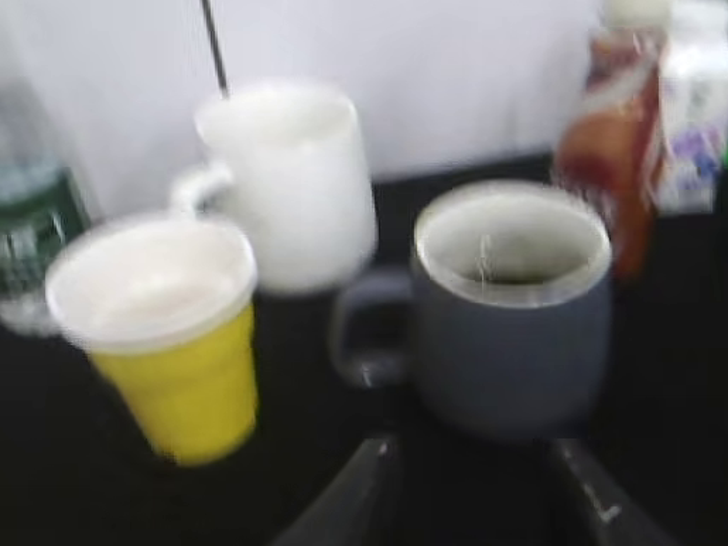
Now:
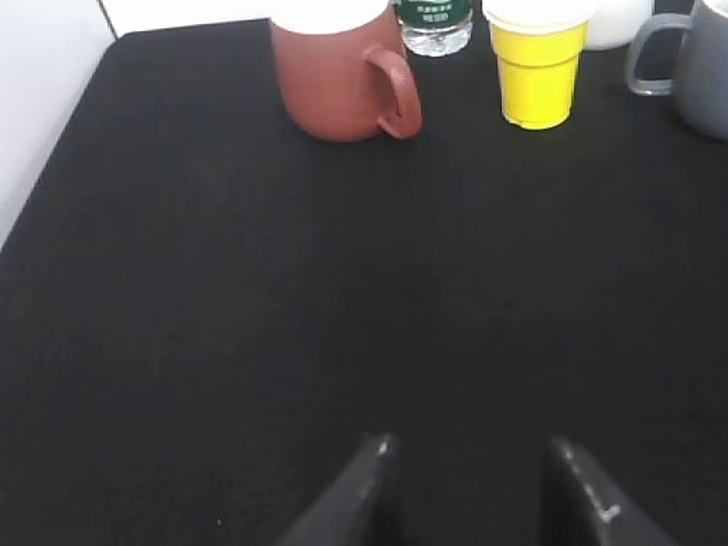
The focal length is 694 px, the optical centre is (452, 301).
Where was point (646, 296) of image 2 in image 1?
out of view
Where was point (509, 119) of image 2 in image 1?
[154, 451]
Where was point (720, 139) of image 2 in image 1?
[488, 445]
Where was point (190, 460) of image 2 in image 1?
out of view
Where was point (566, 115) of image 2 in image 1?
[249, 430]
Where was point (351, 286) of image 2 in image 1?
out of view
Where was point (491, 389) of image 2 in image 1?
out of view
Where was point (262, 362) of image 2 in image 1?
out of view
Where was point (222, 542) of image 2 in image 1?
out of view
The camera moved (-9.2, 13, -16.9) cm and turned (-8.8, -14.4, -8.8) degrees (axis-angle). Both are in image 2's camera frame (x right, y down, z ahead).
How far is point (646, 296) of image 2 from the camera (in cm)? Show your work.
Match in image 1: out of view, so can't triangulate
Depth: about 37.2 cm
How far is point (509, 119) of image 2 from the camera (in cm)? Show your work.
Match in image 1: (154, 451)
Lens distortion: small
Corrected for the turn = (154, 451) rotated by (8.8, 14.4, 8.8) degrees = (337, 305)
Shift in y = 305 - 119 = 186 px
Pixels from centre = 305 - 301 = 4 px
Depth = (focal length * move down - pixels from centre * move ahead) / shift = (694 * 13 - 4 * (-16.9)) / 186 = (9022 - (-67.6)) / 186 = 9089.6 / 186 = 48.9 cm
